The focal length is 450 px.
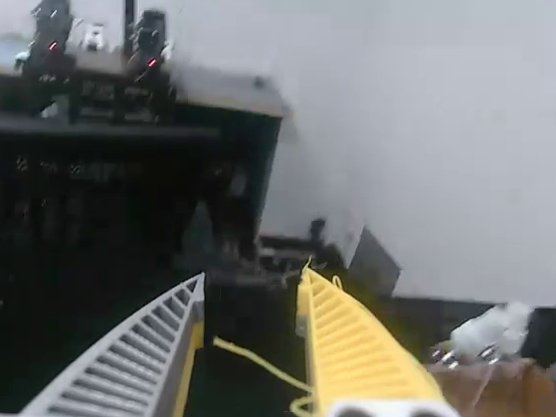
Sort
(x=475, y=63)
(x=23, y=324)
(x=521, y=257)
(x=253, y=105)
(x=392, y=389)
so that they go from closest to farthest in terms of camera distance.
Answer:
(x=392, y=389), (x=23, y=324), (x=521, y=257), (x=475, y=63), (x=253, y=105)

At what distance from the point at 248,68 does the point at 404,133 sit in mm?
833

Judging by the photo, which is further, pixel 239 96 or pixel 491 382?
pixel 239 96

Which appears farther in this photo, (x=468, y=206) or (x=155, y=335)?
(x=468, y=206)

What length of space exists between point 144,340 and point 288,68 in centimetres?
206.4

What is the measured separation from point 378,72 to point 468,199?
0.820 metres

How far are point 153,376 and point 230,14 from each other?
207.2cm

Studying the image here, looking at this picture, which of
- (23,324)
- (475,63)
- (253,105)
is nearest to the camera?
(23,324)

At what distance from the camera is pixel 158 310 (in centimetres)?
11.0

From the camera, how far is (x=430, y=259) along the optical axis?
1.381 meters

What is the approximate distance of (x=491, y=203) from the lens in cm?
114.5

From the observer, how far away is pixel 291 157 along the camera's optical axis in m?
2.226

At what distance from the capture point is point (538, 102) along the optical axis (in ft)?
3.385

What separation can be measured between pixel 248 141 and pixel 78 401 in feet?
6.922

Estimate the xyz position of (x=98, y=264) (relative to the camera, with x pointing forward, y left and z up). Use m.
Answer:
(0.523, 0.209, -0.065)

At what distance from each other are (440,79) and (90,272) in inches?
48.89

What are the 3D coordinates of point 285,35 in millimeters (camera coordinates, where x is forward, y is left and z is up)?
(1988, -35, 764)

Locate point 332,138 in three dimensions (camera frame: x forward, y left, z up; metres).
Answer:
(2.138, -0.257, 0.328)

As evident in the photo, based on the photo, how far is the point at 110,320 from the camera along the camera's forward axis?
0.446 m

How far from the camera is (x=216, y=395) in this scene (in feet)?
1.310

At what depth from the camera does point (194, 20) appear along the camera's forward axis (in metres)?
1.957

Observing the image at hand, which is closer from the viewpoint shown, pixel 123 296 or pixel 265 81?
pixel 123 296

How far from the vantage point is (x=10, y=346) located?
0.390 m
